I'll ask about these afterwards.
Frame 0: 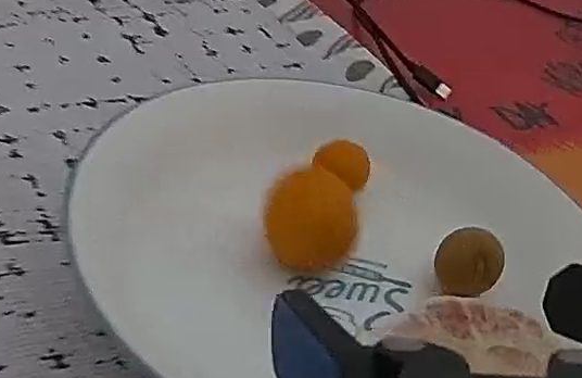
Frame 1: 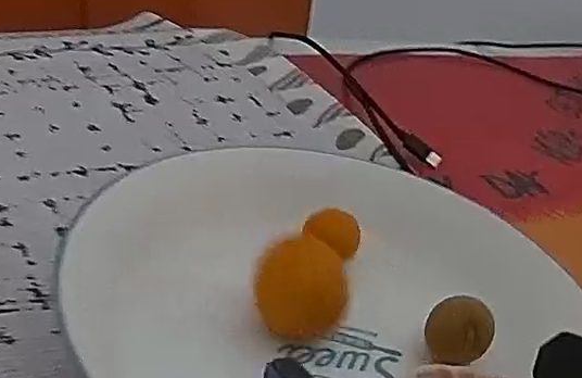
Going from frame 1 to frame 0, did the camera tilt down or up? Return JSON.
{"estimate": "down"}

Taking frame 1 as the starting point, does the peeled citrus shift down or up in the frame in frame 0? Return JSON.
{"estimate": "up"}

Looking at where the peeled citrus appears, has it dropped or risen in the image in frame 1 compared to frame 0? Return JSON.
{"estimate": "dropped"}

